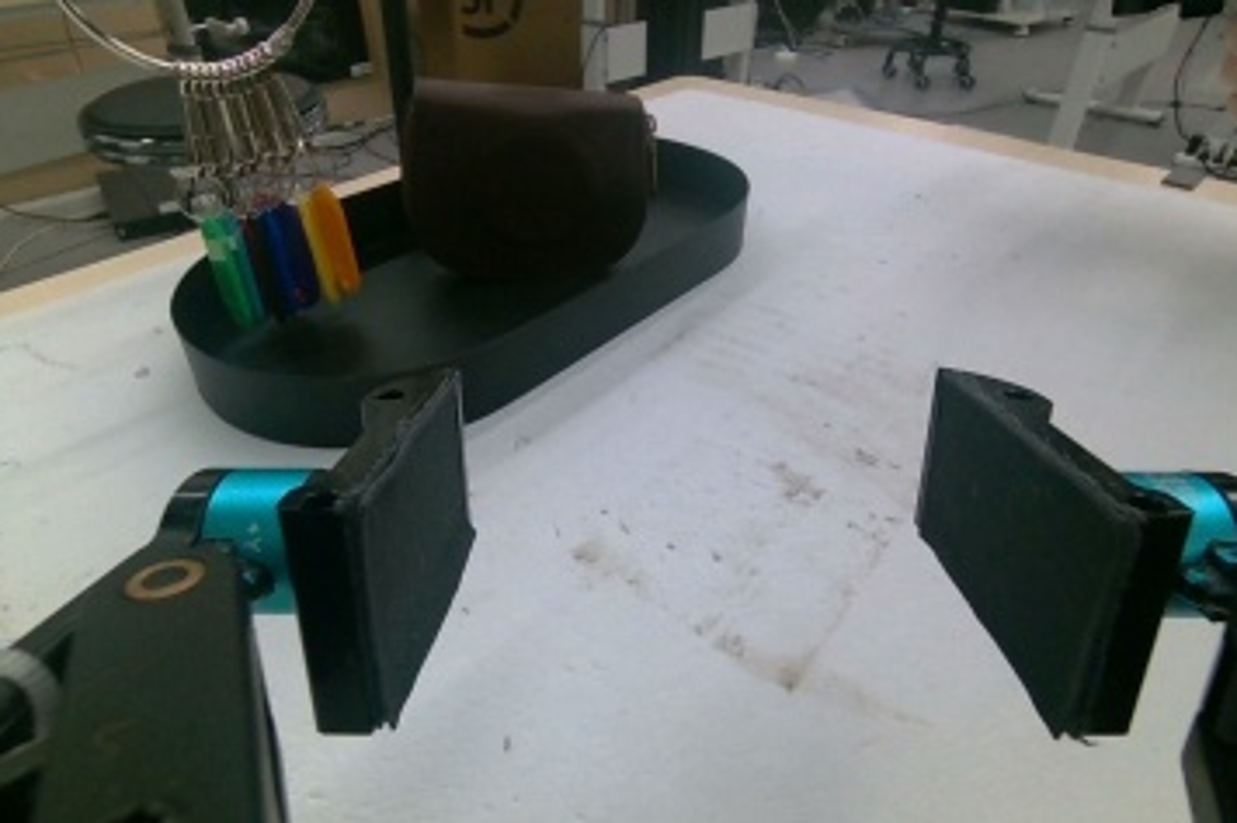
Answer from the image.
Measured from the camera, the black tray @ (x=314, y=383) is 24.8 cm away.
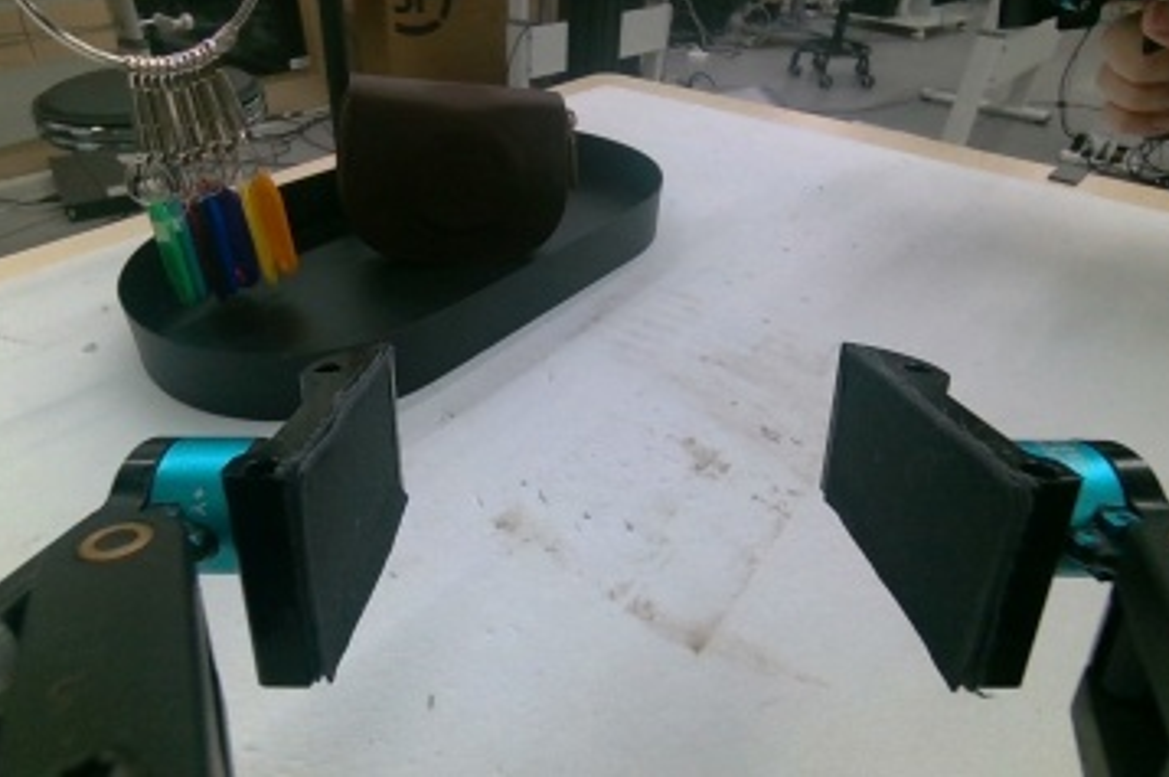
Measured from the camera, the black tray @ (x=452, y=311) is 27.9 cm away.
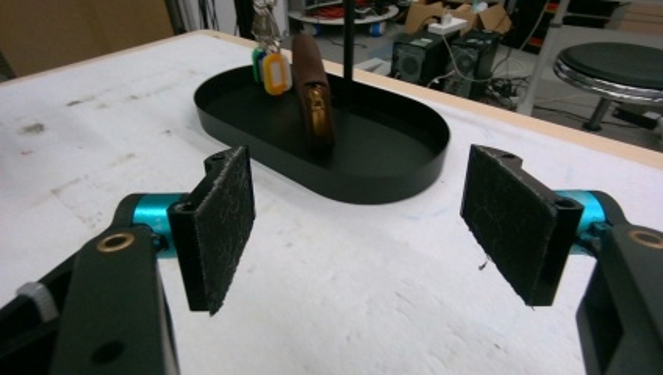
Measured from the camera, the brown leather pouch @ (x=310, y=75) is 28.6 cm away.
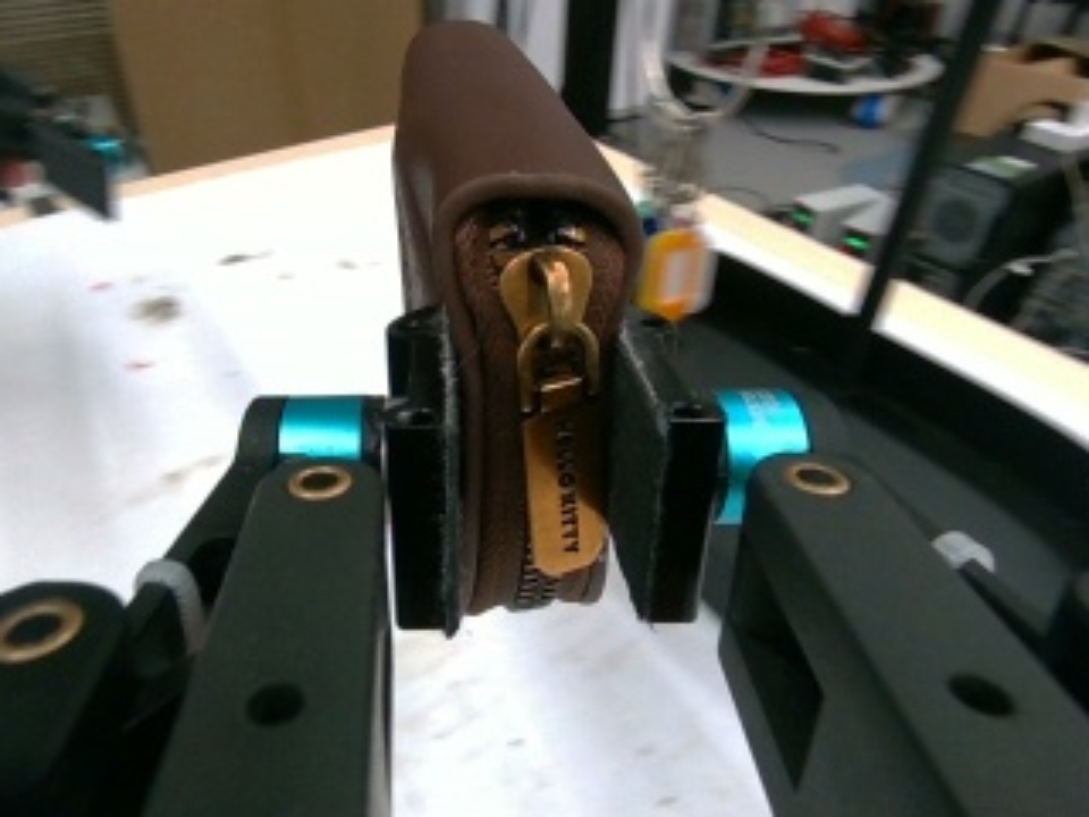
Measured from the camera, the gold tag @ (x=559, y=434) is 10.1 cm away.
